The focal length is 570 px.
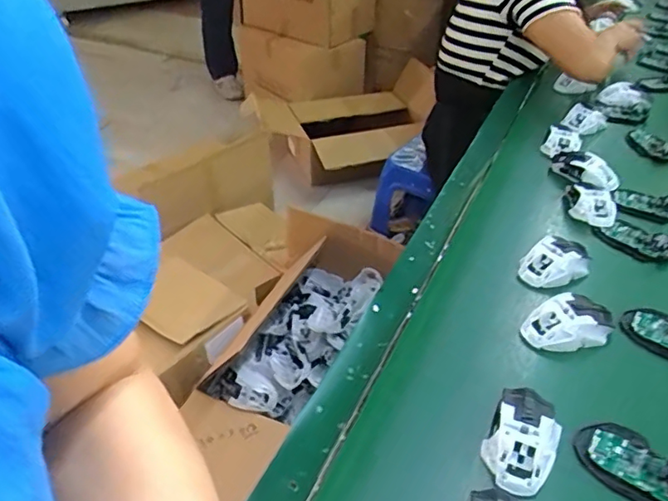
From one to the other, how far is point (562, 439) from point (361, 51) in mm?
1967

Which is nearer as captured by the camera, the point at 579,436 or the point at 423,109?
the point at 579,436

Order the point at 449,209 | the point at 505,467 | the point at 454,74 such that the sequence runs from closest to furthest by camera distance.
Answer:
1. the point at 505,467
2. the point at 449,209
3. the point at 454,74

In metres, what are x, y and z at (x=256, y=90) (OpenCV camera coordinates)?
(-0.332, -0.689, 2.456)

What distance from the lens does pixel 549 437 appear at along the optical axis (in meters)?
0.539

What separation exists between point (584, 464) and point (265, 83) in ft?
7.002

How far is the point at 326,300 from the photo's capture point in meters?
1.152

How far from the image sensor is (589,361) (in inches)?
25.96

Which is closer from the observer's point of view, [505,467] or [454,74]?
[505,467]

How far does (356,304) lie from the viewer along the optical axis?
1.104 m

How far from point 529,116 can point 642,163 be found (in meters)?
0.223

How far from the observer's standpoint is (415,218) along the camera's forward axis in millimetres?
1707

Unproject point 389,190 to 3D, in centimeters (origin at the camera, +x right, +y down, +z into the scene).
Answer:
(16.2, -17.5, 164.4)

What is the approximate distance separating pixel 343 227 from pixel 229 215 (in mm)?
697

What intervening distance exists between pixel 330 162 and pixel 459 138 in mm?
809

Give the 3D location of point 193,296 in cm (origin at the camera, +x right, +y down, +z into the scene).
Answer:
(-30.4, 10.0, 124.2)

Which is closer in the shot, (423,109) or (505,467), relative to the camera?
(505,467)

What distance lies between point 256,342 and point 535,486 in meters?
0.666

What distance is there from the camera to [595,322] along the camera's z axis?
2.124 feet

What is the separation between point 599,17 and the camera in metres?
1.379

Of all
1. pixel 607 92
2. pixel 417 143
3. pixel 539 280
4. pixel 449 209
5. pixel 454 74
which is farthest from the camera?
pixel 417 143

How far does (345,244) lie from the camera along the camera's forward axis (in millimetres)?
1144

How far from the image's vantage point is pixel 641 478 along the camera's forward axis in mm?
524
